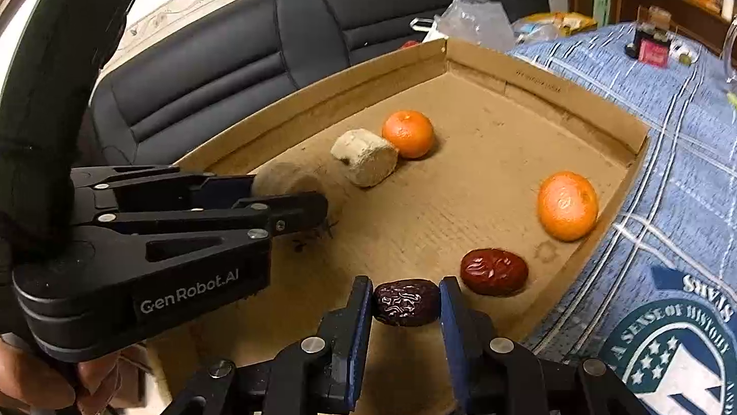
(1) Using the usual image convention with the origin at the top-left corner, which has a greater row index: the orange near (565,202) or the wrinkled red date near (489,271)?
a) the wrinkled red date b) the orange
Solution: a
(2) Zoomed in at the bottom of this image and scrolling up, which of the wrinkled red date near (489,271) or the orange near (565,202) comes into view first?
a) the wrinkled red date b) the orange
Solution: a
(3) To reach the wrinkled red date near (489,271) from the image centre, should the gripper move away from or towards the image's right edge?
a) towards b) away from
Solution: a
(4) If I drag the orange near (565,202) straight toward the dark wrinkled date near (402,301), which way does it move in the image, left or right?
a) left b) right
Solution: a
(5) To find the orange near (565,202) in the image after spotting the dark wrinkled date near (402,301), should I look right or left?
a) left b) right
Solution: b
